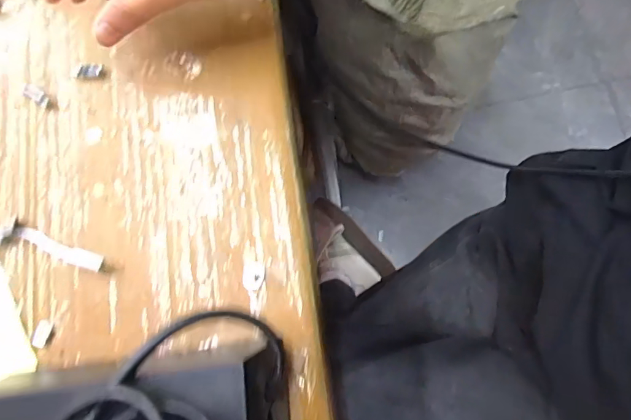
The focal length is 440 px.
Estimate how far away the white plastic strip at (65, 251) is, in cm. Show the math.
Endpoints: (17, 232), (103, 267)
True span ≈ 5.2 cm
Apparent span = √((103 - 17)² + (267 - 232)²) = 93 px
Depth = focal length × true span / apparent span = 440 × 5.2 / 93 = 24.6 cm
